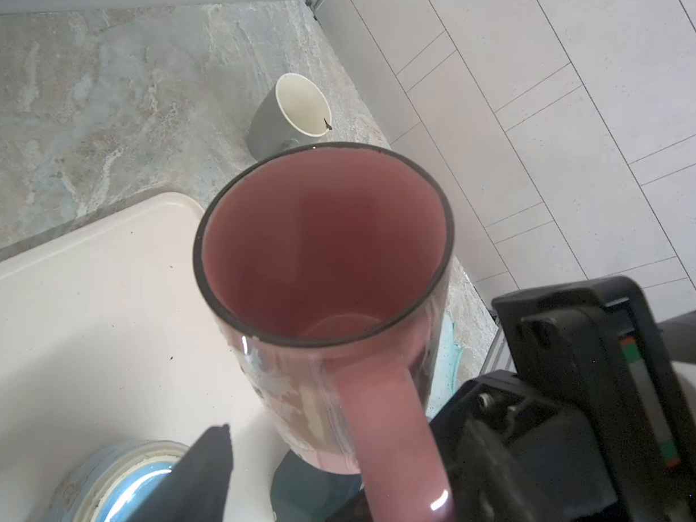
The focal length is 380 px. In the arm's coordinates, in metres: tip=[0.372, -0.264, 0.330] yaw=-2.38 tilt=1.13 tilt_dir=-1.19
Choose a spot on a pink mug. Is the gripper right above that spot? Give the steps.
Pink mug: pixel (342, 351)
Spot straight below the gripper: (340, 446)
Gap right in the image ≈ -0.005 m
Gap up in the image ≈ 0.020 m
Image right, in the arm's axes = (cos(yaw), sin(yaw)) = (cos(-2.38), sin(-2.38)) = (-0.724, -0.690)
Image up, in the arm's axes = (-sin(yaw), cos(yaw)) = (0.690, -0.724)
Move = gap right × image right + gap up × image up = -0.005 × (-0.724, -0.690) + 0.020 × (0.690, -0.724) = (0.017, -0.011) m
Target = tip + move = (0.372, -0.264) + (0.017, -0.011) = (0.389, -0.275) m
Length of the move = √(0.017² + (-0.011)²) = 0.02025 m
Lined up (within 0.02 m)? 0.02025 ≥ 0.02, so no
